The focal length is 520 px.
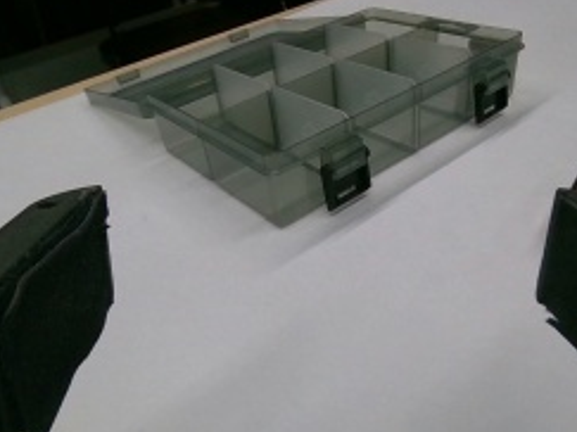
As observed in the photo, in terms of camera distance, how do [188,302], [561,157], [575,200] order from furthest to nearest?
[561,157]
[188,302]
[575,200]

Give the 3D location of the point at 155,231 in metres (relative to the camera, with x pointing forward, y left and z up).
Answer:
(0.263, 0.068, -0.008)

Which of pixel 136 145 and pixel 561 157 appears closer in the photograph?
pixel 561 157

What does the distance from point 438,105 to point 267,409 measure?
0.192m

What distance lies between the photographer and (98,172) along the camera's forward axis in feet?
1.069

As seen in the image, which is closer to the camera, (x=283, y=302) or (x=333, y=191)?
(x=283, y=302)

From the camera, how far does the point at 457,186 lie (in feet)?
0.855

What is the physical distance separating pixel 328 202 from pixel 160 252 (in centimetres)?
8.4

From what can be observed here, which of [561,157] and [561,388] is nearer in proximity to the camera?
[561,388]

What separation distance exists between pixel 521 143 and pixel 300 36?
17.1 centimetres

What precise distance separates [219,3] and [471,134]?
1616 mm

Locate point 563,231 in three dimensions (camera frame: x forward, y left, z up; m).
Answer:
(0.087, -0.047, -0.003)

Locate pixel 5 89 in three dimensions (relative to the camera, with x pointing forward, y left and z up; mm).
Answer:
(1547, 852, 383)

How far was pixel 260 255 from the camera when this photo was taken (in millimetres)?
237

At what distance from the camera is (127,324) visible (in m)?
0.212

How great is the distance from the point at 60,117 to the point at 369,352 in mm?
333

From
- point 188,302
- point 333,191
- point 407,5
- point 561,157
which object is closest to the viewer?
point 188,302

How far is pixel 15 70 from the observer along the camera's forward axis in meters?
1.572

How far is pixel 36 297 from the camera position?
73 millimetres

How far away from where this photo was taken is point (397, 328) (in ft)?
0.628

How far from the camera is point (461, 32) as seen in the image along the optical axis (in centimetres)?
34.2

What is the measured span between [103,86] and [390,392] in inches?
14.49

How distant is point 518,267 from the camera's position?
0.209 meters
